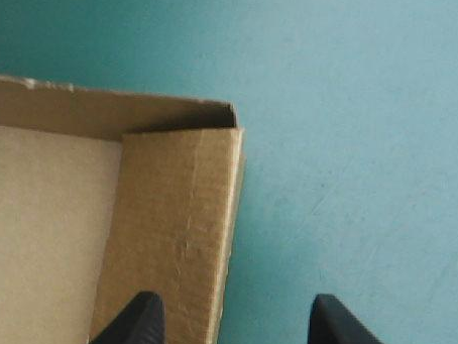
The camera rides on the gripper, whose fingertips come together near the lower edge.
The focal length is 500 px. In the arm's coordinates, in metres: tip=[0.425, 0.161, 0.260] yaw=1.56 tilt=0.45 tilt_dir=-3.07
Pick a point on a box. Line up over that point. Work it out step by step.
Box: at (64, 200)
Where the gripper would land: (242, 275)
Offset right in the picture ≈ -0.107 m
Offset up in the picture ≈ 0.044 m
Picture right, in the arm's axes = (cos(yaw), sin(yaw)) = (cos(1.56), sin(1.56)) = (0.011, 1.000)
Picture up, in the arm's axes = (-sin(yaw), cos(yaw)) = (-1.000, 0.011)
Move = offset right × picture right + offset up × picture up = -0.107 × (0.011, 1.000) + 0.044 × (-1.000, 0.011) = (-0.045, -0.107) m
Target = tip + move = (0.425, 0.161) + (-0.045, -0.107) = (0.380, 0.054) m
Length of the move = √((-0.045)² + (-0.107)²) = 0.116 m
Lined up already (within 0.02 m)? 0.116 ≥ 0.02, so no
